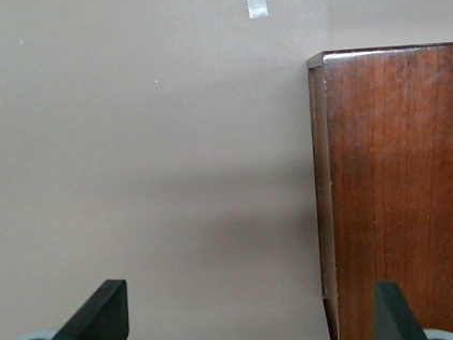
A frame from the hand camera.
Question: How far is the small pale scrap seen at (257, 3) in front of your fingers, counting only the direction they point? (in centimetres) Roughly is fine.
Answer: The forward distance from the fingertips along the gripper's axis to the small pale scrap seen at (257, 3) is 40 centimetres.

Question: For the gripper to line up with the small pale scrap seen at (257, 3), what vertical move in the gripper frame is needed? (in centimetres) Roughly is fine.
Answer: In the end effector frame, the vertical misalignment between the approach axis and the small pale scrap seen at (257, 3) is 20 centimetres up.

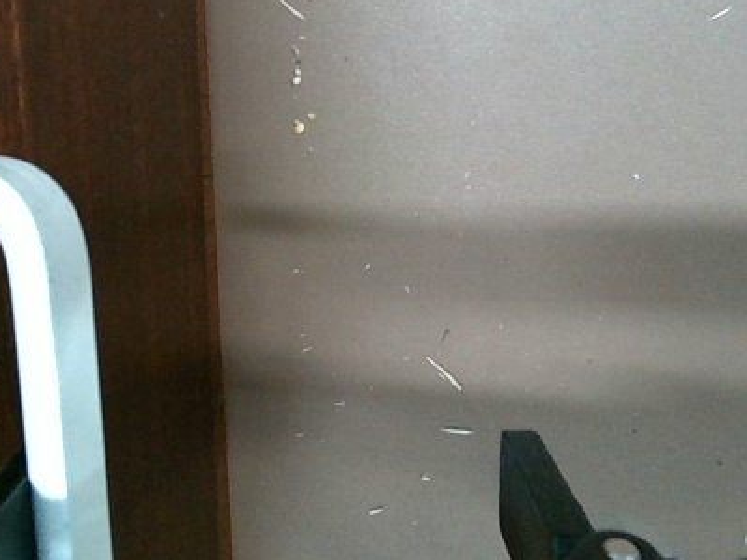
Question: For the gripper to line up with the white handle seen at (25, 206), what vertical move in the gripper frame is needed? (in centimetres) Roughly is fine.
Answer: In the end effector frame, the vertical misalignment between the approach axis and the white handle seen at (25, 206) is 6 centimetres up.

